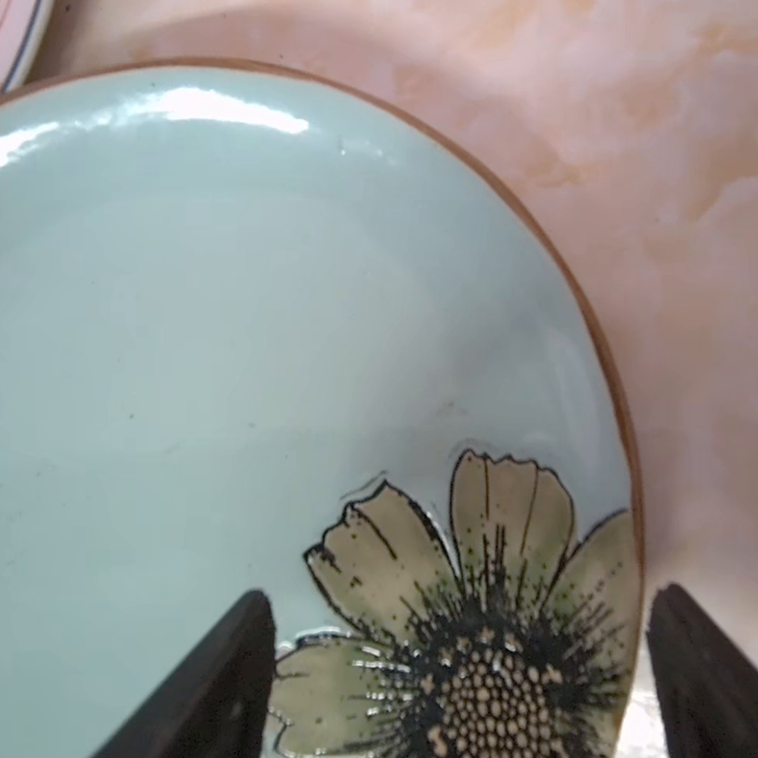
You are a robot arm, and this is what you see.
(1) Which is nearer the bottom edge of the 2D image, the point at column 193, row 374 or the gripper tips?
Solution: the gripper tips
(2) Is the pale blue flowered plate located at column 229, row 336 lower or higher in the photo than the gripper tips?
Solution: higher
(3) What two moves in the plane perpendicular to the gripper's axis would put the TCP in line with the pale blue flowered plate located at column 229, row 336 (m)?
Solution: left 0.057 m and up 0.023 m
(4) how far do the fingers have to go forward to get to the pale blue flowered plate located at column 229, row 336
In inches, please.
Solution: 2.3 in
